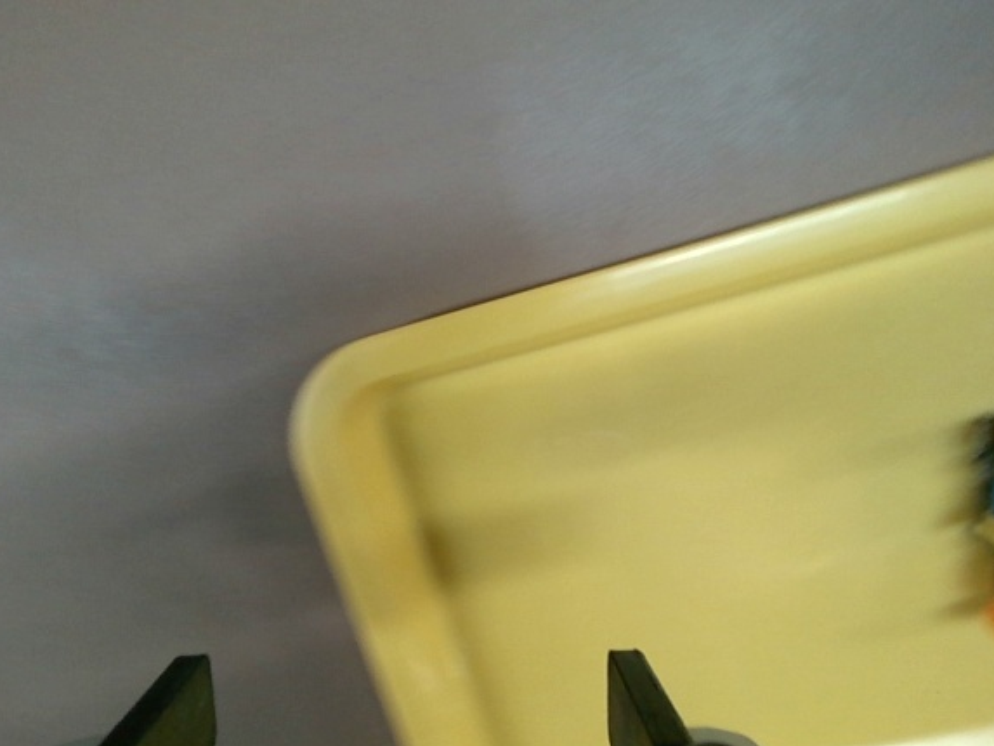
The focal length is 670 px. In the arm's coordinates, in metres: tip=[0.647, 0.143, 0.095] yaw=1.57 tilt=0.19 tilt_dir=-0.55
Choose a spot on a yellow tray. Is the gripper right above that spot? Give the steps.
Yellow tray: pixel (687, 455)
Where the gripper would land: (449, 505)
Gap right in the image: about 0.087 m
Gap up in the image: about 0.021 m
Image right, in the arm's axes = (cos(yaw), sin(yaw)) = (cos(1.57), sin(1.57)) = (0.001, 1.000)
Image up, in the arm's axes = (-sin(yaw), cos(yaw)) = (-1.000, 0.001)
Move = gap right * image right + gap up * image up = 0.087 * (0.001, 1.000) + 0.021 * (-1.000, 0.001) = (-0.021, 0.087) m
Target = tip + move = (0.647, 0.143) + (-0.021, 0.087) = (0.626, 0.230) m
Length of the move = sqrt((-0.021)^2 + 0.087^2) = 0.089 m
Lined up (within 0.02 m)? 0.089 >= 0.02, so no
